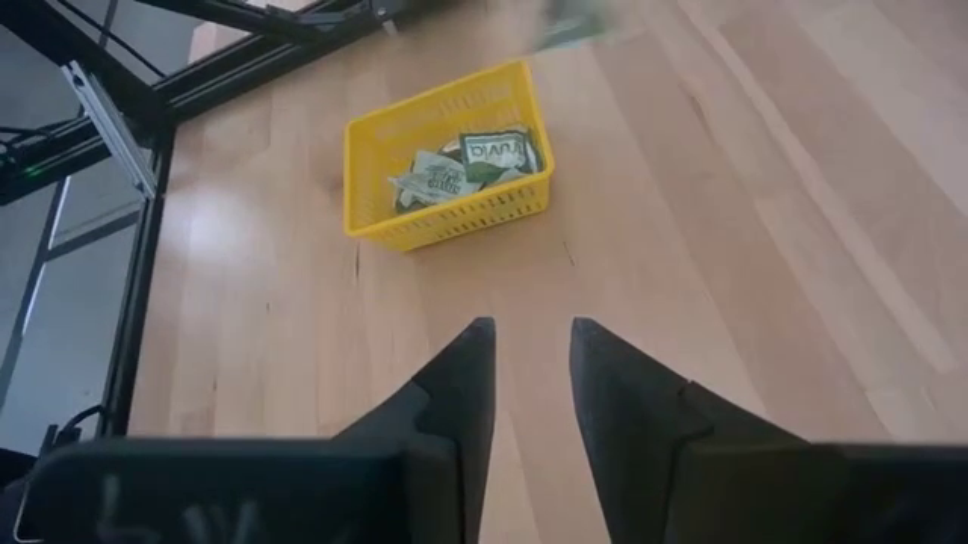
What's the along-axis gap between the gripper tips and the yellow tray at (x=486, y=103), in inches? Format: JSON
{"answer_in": 12.4}
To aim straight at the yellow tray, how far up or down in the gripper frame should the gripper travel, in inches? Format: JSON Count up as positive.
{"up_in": 1.7}
